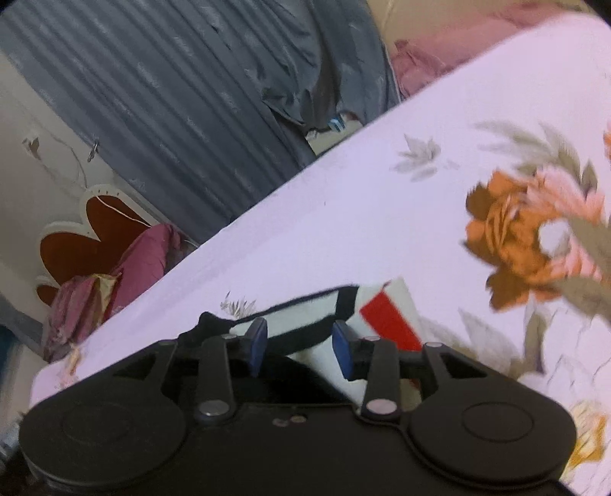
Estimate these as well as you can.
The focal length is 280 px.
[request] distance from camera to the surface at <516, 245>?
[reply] It's 152 mm away.
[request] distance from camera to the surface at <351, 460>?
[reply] It's 42 mm away.
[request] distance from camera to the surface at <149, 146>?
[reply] It's 1144 mm away.
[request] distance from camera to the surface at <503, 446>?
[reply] It's 36 mm away.
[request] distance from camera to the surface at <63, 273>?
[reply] It's 1469 mm away.
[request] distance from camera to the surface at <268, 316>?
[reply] It's 236 mm away.
